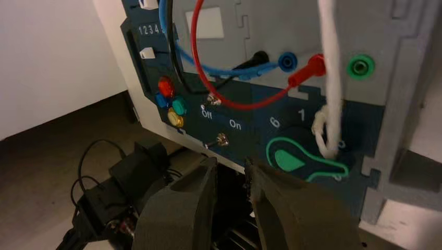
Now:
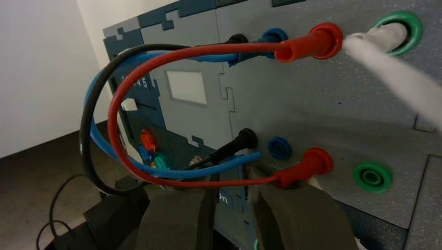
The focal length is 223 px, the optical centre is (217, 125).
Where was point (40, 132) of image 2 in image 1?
[61, 101]
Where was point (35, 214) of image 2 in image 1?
[59, 193]
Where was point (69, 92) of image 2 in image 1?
[84, 63]
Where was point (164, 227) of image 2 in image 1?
on the gripper
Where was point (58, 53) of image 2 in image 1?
[71, 24]
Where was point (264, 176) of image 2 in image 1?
on the gripper
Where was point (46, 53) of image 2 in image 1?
[60, 24]
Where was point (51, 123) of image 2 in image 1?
[70, 93]
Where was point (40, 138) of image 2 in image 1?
[61, 107]
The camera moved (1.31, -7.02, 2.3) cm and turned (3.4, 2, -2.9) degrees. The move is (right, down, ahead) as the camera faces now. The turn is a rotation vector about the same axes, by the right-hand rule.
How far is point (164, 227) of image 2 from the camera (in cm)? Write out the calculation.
In image 1: it moves with the camera, so can't triangulate
Estimated depth ≈ 6.9 cm
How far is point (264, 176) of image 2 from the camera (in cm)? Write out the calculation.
In image 1: it moves with the camera, so can't triangulate
Estimated depth ≈ 10.3 cm
